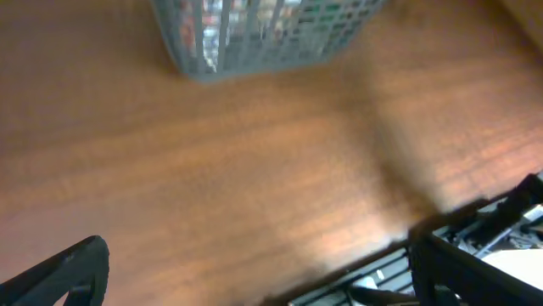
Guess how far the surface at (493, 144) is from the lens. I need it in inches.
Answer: 23.4 in
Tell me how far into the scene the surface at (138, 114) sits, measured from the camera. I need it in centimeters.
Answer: 45.6 cm
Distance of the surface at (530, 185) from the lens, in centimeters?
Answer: 38.8 cm
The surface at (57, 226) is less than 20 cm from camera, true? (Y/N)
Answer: N
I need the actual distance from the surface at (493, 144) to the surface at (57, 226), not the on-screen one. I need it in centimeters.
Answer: 81.8 cm
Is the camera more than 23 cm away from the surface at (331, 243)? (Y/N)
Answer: Y
